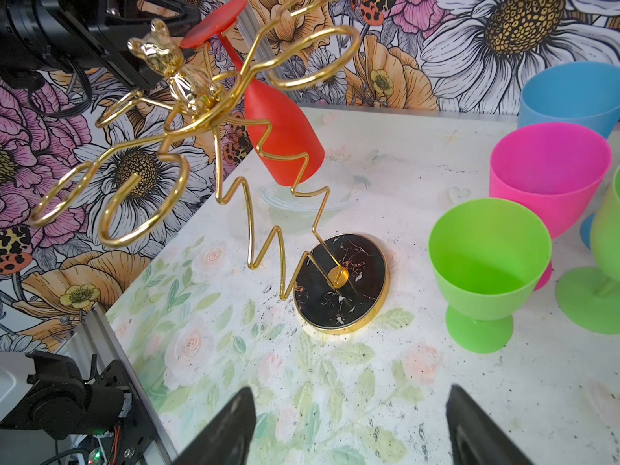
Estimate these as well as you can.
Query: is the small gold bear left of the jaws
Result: yes
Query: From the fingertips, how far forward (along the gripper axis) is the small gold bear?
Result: 0.147 m
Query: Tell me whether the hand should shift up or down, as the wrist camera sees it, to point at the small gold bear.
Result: up
